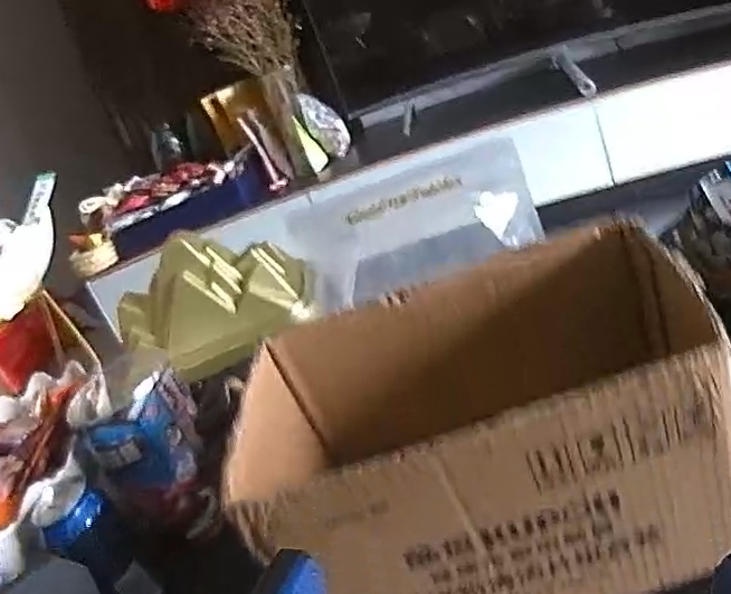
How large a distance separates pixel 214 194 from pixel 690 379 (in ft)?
4.685

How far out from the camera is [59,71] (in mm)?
3475

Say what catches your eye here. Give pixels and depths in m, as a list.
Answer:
- box (496, 451): 0.271 m

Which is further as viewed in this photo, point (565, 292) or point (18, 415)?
point (18, 415)

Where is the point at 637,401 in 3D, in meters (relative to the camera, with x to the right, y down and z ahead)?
(0.108, 0.041, 0.257)

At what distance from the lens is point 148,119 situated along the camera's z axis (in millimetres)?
1872

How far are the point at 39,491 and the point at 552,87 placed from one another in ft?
4.471

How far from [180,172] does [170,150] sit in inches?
7.27

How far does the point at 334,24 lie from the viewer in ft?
5.322

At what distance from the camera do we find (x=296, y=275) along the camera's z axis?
62.9cm

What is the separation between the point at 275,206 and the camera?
153.9cm

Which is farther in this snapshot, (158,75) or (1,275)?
(158,75)

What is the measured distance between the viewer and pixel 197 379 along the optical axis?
59.4cm

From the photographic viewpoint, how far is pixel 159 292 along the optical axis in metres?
0.605

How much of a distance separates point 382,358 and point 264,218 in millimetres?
1175

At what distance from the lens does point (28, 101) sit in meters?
3.173

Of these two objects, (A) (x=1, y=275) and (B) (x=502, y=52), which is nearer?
(A) (x=1, y=275)

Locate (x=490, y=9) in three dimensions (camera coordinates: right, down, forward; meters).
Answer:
(0.274, -0.710, 1.572)
